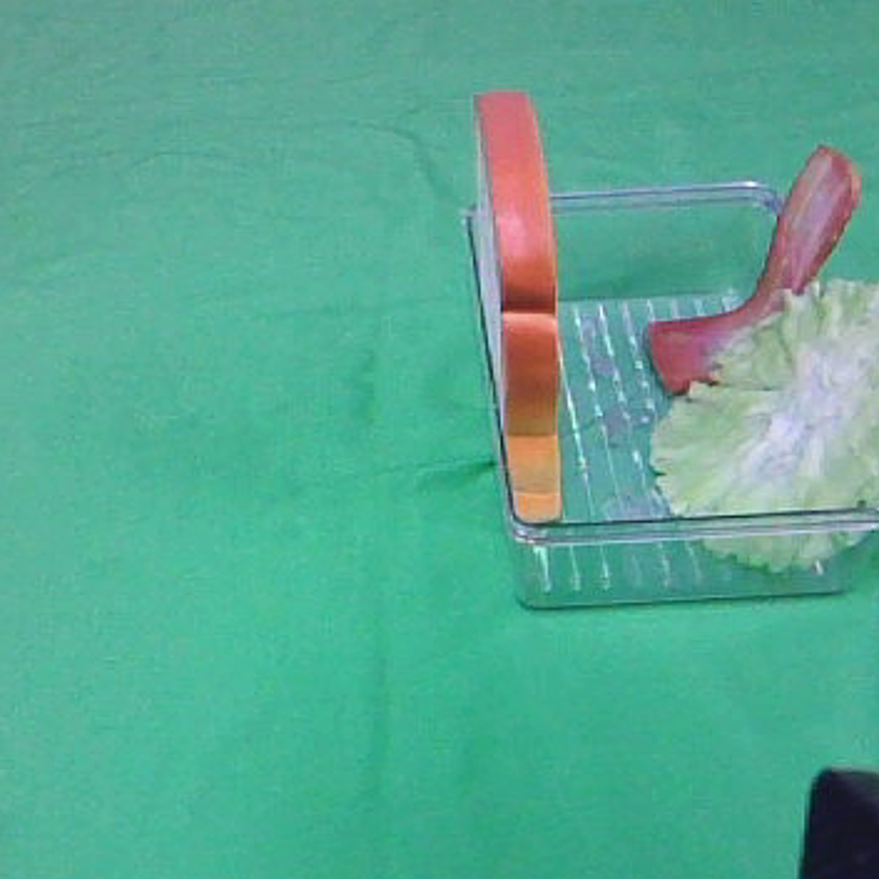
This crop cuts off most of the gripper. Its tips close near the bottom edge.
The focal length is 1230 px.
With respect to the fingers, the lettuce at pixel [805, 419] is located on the right.
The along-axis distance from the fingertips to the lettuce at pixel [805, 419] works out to 341 millimetres.
